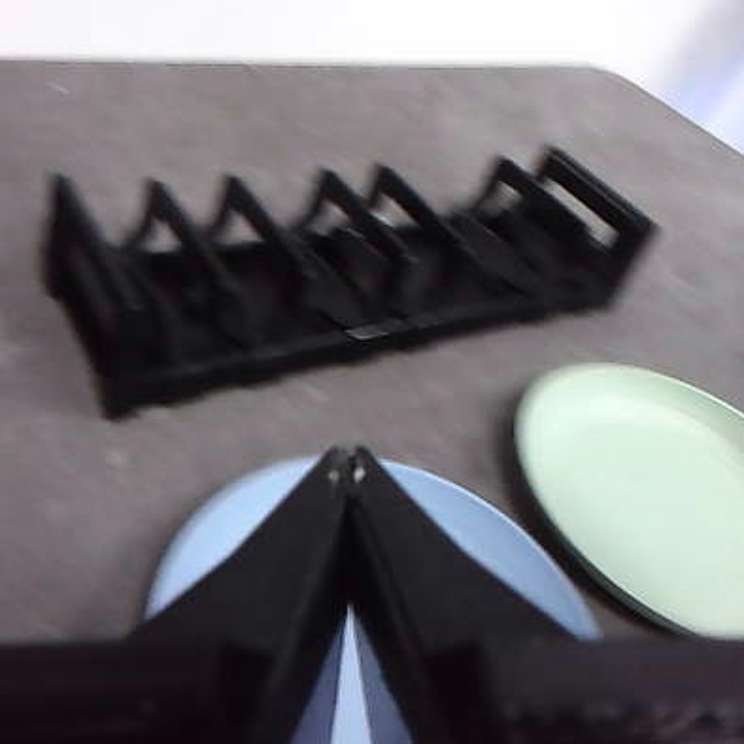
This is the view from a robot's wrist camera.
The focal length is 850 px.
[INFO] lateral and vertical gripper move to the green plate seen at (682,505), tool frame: right 20 cm and down 22 cm
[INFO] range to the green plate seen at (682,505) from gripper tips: 43 cm
